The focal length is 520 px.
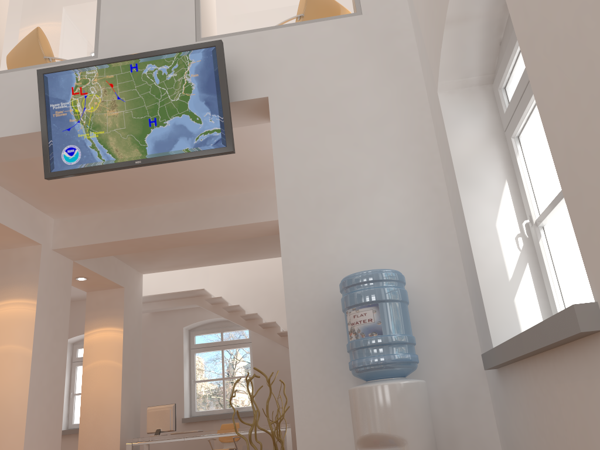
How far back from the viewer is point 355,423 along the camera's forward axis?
265 centimetres

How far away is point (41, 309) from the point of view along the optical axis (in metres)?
5.99

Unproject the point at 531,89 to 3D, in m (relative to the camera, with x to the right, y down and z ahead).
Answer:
(1.16, -0.68, 2.61)

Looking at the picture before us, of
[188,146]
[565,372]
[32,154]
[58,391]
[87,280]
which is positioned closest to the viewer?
[565,372]

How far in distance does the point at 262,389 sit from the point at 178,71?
691 cm

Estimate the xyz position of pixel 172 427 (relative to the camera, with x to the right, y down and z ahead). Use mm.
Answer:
(-1822, 2895, 7430)

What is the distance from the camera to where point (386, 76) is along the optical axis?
3.73m

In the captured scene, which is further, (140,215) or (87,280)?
(87,280)

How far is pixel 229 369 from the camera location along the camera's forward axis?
11583 mm

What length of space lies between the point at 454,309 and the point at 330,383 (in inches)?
34.0

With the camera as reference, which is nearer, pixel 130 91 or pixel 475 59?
pixel 475 59

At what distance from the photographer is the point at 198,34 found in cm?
409

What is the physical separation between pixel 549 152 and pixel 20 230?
17.6 ft

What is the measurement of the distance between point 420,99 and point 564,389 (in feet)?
7.62

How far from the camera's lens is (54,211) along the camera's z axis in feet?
20.6

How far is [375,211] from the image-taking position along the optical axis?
3392 millimetres

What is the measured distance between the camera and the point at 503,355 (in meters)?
2.31

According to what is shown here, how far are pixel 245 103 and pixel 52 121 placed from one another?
1.40 meters

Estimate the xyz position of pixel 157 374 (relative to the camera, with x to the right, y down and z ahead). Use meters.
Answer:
(-2.65, 2.77, 9.63)

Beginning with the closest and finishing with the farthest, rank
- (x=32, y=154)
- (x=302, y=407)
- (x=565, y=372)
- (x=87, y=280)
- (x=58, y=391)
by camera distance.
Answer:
1. (x=565, y=372)
2. (x=302, y=407)
3. (x=32, y=154)
4. (x=58, y=391)
5. (x=87, y=280)

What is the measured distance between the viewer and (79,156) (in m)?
3.72

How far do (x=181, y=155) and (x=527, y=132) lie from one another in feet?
7.39

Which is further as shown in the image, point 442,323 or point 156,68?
point 156,68
